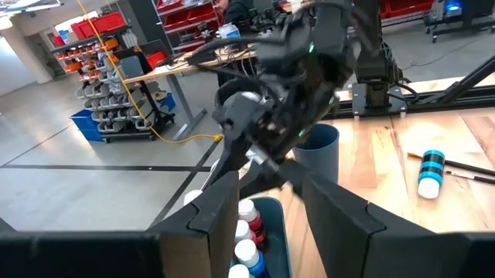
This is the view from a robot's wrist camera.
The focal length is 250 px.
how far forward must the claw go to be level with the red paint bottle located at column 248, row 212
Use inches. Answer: about 8.1in
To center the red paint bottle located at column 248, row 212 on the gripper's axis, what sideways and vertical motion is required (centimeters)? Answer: 1.2cm to the left, 16.3cm down
